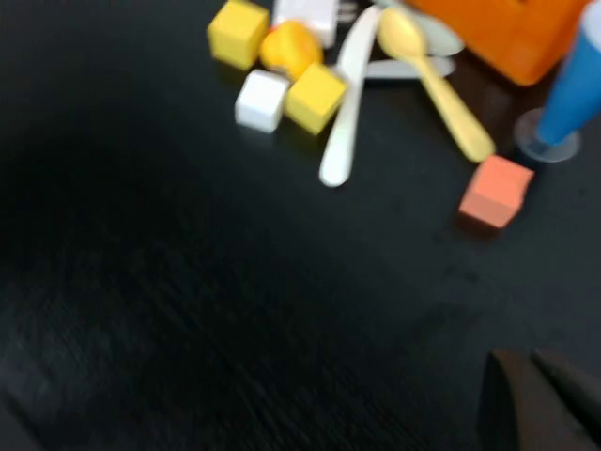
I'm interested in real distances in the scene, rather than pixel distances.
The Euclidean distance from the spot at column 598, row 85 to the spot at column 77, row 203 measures 38.7 cm.
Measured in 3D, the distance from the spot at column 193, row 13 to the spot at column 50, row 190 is 19.9 cm.
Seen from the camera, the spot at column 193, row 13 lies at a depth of 50.7 cm.
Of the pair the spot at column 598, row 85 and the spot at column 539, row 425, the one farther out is the spot at column 598, row 85.
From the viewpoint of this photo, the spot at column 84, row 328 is 40.9 cm away.
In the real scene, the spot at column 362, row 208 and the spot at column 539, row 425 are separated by 36.8 cm, point to point.
